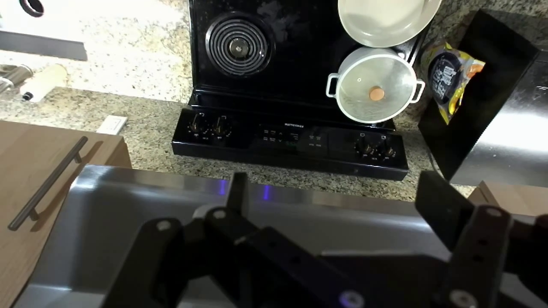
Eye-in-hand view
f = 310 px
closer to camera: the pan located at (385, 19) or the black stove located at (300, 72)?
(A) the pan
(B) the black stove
(A) the pan
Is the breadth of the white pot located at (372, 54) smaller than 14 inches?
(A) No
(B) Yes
(B) Yes
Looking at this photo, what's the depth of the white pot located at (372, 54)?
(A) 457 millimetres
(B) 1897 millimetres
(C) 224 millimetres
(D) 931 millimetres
(D) 931 millimetres
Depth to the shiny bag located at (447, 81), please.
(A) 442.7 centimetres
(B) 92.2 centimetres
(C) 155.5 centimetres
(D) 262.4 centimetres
(B) 92.2 centimetres
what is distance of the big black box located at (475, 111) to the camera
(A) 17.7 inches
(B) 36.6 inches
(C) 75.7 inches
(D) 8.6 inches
(B) 36.6 inches
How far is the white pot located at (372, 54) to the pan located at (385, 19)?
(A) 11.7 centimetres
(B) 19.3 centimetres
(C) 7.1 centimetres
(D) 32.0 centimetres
(A) 11.7 centimetres
